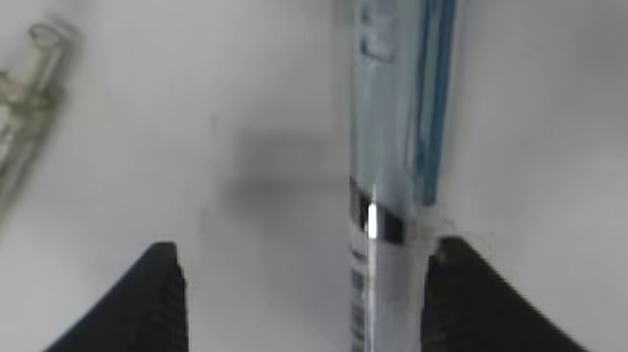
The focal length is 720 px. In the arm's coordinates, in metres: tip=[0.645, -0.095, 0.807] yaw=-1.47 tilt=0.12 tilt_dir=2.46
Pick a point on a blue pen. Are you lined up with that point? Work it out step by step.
Blue pen: pixel (382, 211)
Spot straight below the gripper: (305, 216)
Error right in the image ≈ 0.013 m
Error up in the image ≈ 0.009 m
Image right, in the arm's axes = (cos(yaw), sin(yaw)) = (cos(-1.47), sin(-1.47)) = (0.101, -0.995)
Image up, in the arm's axes = (-sin(yaw), cos(yaw)) = (0.995, 0.101)
Move = error right * image right + error up * image up = 0.013 * (0.101, -0.995) + 0.009 * (0.995, 0.101) = (0.010, -0.012) m
Goal = tip + move = (0.645, -0.095) + (0.010, -0.012) = (0.655, -0.107) m
Length of the move = sqrt(0.010^2 + (-0.012)^2) = 0.016 m
Lined up (within 0.02 m)? 0.016 < 0.02, so yes
